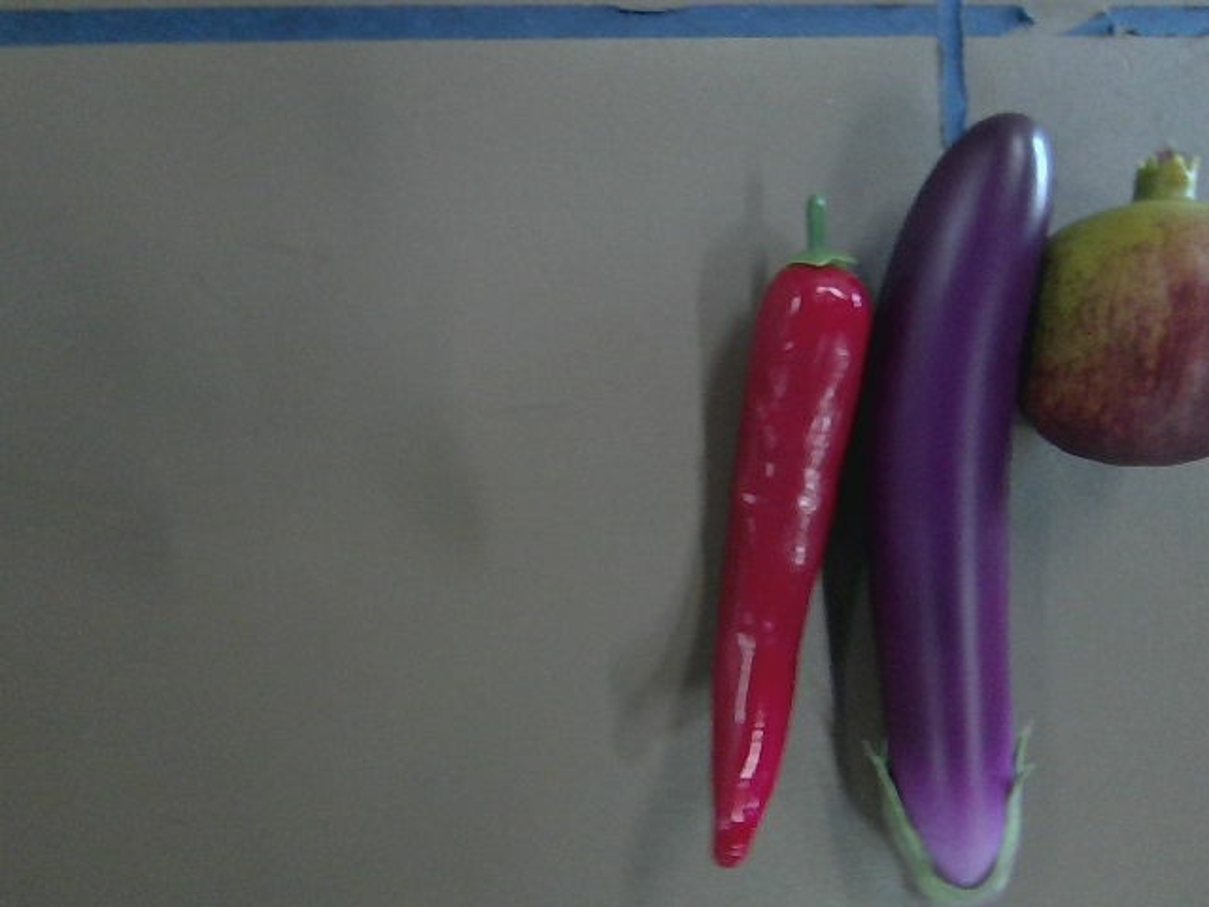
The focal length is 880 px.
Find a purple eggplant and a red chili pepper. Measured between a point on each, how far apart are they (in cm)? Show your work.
Purple eggplant: pixel (958, 284), depth ≈ 24.4 cm
Red chili pepper: pixel (817, 310), depth ≈ 24.4 cm
Gap in the image plane ≈ 4.0 cm
Depth gap = 24.4 − 24.4 = 0.0 cm
Total distance = √(gap in the image plane² + depth gap²) = √(4.0² + 0.0²) = 4.0 cm
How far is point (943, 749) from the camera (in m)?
0.259
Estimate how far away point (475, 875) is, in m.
0.273
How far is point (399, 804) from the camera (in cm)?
26.8
